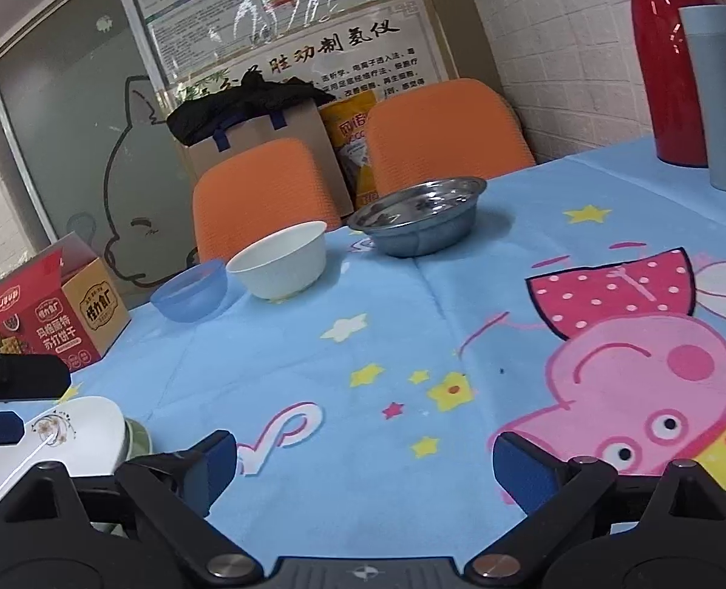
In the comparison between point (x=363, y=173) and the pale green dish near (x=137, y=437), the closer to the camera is the pale green dish near (x=137, y=437).
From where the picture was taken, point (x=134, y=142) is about 144.8 cm away.
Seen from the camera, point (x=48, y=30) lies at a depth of 122.6 cm.
